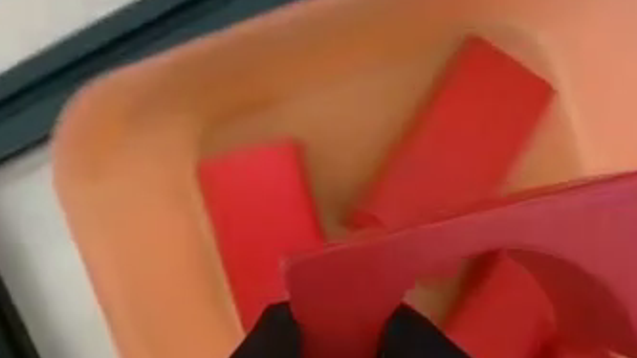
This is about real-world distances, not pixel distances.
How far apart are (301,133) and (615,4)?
9.3 cm

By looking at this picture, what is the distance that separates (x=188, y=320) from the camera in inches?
7.40

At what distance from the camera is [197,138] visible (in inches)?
7.40

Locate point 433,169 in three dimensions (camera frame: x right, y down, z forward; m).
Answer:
(0.031, -0.002, 0.177)

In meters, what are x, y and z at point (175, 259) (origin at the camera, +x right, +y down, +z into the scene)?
(-0.045, 0.025, 0.188)

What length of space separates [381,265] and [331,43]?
98 millimetres

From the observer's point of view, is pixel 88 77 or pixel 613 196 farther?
pixel 88 77

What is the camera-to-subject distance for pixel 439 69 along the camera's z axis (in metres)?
0.184

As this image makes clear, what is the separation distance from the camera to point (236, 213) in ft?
0.574

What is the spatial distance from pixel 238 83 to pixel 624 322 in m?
0.118

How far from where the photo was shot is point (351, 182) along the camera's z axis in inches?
7.36

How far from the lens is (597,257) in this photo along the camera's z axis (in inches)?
3.94

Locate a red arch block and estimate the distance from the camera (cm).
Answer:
(534, 224), 10.0 cm

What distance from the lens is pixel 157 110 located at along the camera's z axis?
0.179 m

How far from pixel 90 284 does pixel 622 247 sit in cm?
15.4

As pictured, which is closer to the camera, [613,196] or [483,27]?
[613,196]

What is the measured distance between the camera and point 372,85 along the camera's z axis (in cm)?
18.5
